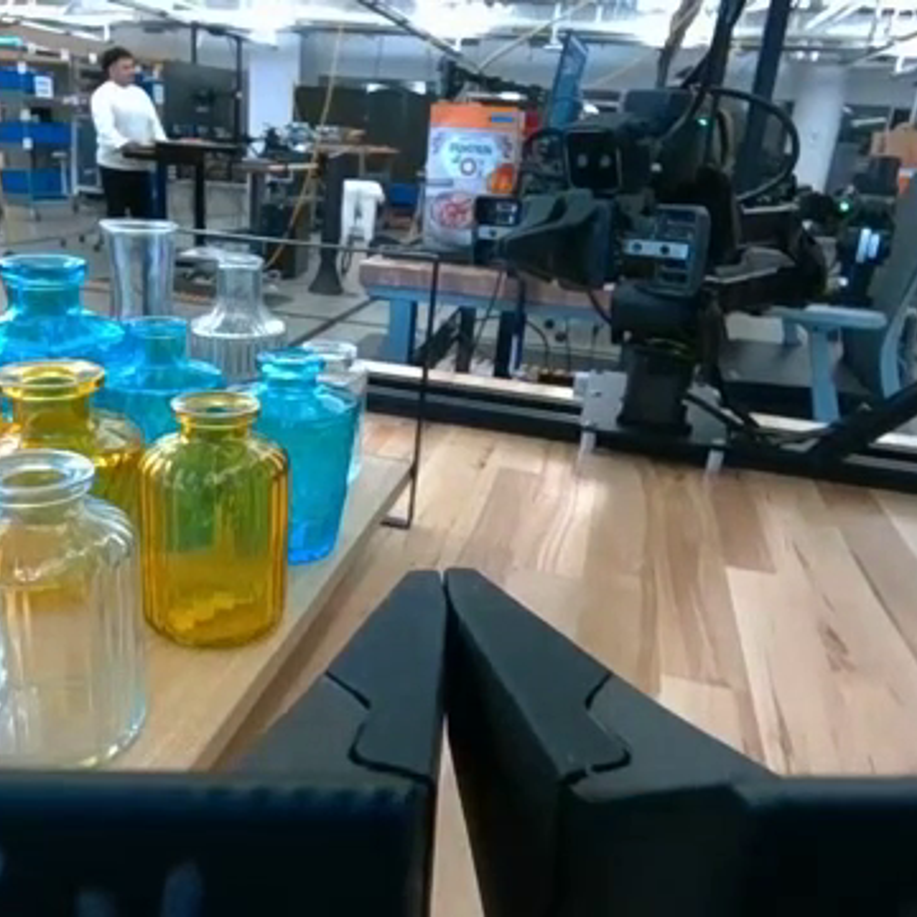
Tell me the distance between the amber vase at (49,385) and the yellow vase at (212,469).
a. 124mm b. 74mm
b

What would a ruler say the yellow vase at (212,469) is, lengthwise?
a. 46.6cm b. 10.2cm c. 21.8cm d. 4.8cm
b

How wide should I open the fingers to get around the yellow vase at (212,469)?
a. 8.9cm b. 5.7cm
b

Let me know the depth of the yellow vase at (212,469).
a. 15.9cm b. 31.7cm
b

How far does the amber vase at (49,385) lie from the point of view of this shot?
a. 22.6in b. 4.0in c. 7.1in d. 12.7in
d

